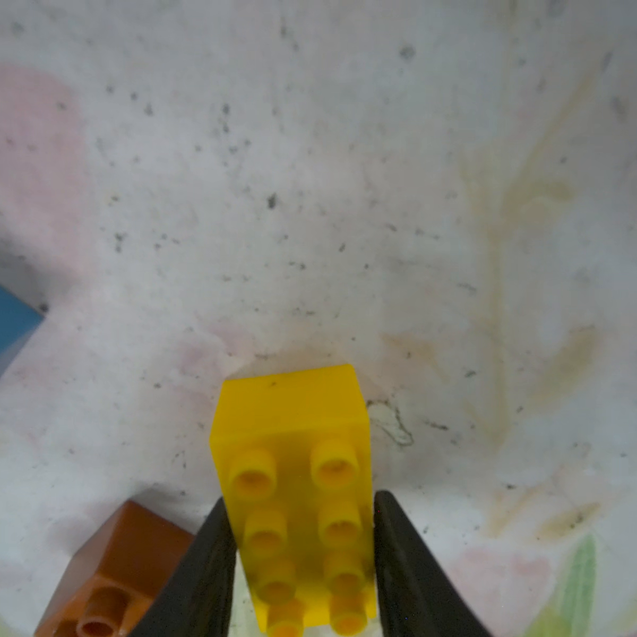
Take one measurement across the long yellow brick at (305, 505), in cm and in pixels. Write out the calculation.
Actual size: about 3.2 cm
Edges: (227, 516), (372, 497)
Size in the image = sqrt((372 - 227)^2 + (516 - 497)^2) = 146 px
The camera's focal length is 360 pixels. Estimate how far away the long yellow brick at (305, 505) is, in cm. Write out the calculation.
Depth = focal length * actual size / size in the image = 360 * 3.2 / 146 = 7.9 cm
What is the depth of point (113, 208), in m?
0.070
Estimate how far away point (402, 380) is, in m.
0.090
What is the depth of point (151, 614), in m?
0.060
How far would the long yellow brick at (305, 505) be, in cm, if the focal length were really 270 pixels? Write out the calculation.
Depth = focal length * actual size / size in the image = 270 * 3.2 / 146 = 5.9 cm
